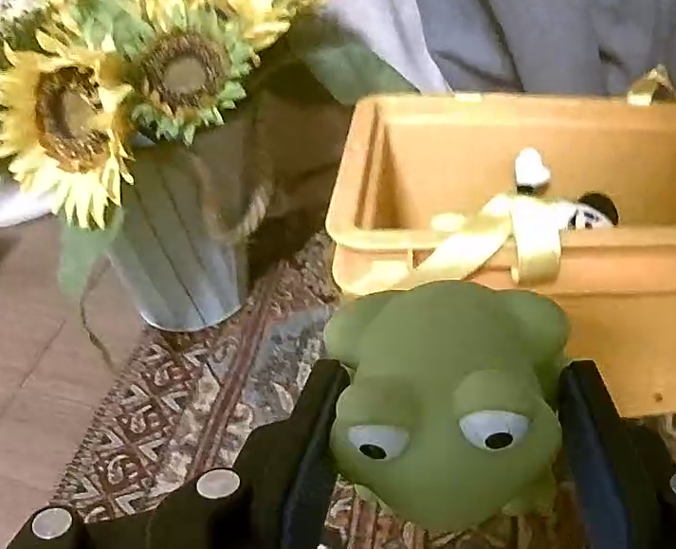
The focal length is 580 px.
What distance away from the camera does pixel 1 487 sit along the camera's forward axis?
325 millimetres

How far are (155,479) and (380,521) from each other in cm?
13.9

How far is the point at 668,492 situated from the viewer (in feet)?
0.22

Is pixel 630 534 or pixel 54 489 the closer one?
pixel 630 534

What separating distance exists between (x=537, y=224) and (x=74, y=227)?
9.36 inches

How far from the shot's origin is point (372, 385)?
9.5cm

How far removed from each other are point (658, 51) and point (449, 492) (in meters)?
0.44

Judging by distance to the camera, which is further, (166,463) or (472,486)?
(166,463)

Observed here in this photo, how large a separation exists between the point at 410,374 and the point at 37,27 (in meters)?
0.29

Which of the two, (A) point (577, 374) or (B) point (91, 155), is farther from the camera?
(B) point (91, 155)

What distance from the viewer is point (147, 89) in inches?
10.44

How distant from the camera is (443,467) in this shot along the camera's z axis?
87mm

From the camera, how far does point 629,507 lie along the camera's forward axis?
0.07 metres

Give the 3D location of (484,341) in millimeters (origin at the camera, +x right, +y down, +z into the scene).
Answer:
(26, 12, 103)

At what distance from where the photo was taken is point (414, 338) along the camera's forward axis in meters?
0.11

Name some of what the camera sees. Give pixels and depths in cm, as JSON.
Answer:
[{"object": "yellow box", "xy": [660, 333], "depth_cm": 29.2}, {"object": "grey bucket", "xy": [176, 238], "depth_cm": 37.5}, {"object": "green soft frog", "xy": [451, 418], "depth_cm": 8.9}]

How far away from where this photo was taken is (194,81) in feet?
0.90

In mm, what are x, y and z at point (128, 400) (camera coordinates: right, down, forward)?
(-149, 89, 386)
